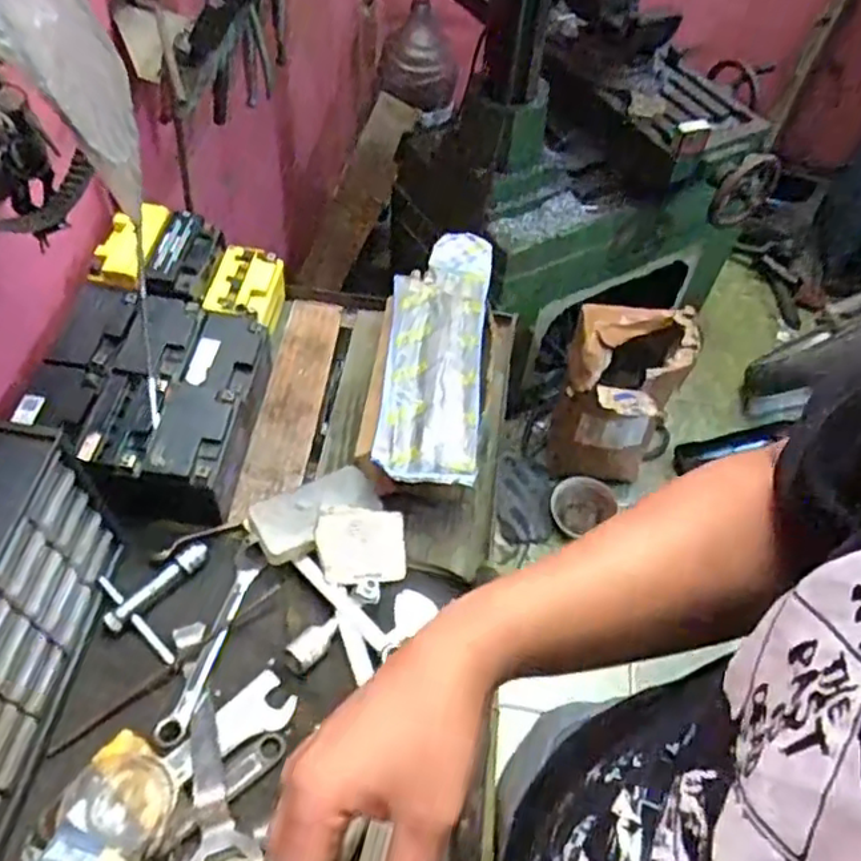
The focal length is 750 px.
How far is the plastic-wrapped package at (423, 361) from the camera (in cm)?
87.4
